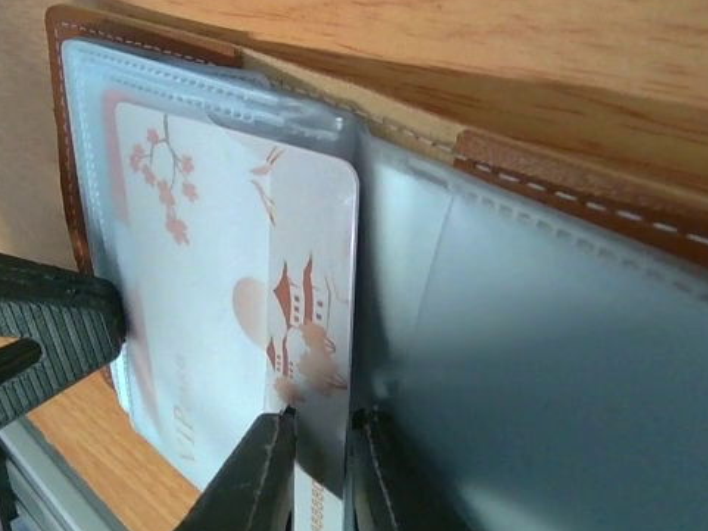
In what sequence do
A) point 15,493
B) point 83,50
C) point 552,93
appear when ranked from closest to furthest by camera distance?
point 552,93, point 83,50, point 15,493

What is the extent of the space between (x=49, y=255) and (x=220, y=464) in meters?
0.097

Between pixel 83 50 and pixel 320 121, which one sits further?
pixel 83 50

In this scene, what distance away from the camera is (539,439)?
0.075 m

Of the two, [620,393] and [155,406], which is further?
[155,406]

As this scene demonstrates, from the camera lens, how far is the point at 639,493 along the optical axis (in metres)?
0.069

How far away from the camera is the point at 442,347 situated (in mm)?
80

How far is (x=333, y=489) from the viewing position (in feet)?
0.321

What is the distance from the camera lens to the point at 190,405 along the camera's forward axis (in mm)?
118

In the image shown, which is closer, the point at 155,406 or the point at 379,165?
the point at 379,165

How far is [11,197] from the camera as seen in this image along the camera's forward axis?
0.588 feet

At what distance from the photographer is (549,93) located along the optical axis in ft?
0.209

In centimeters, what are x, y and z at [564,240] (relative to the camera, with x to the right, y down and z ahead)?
(2.3, -0.3, 6.5)

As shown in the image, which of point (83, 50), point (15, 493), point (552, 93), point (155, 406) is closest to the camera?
point (552, 93)

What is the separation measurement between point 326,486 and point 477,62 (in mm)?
71

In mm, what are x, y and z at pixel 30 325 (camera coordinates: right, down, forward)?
(-66, 12, 114)

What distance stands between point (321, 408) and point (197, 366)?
3.1cm

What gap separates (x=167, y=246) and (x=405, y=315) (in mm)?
49

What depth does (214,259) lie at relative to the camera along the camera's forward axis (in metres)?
0.097

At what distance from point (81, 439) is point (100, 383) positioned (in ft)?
0.145

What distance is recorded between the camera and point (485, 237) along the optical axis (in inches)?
2.78

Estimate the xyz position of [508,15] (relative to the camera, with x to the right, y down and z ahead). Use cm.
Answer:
(1.7, -2.8, 6.4)

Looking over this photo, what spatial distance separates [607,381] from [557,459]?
0.044 ft
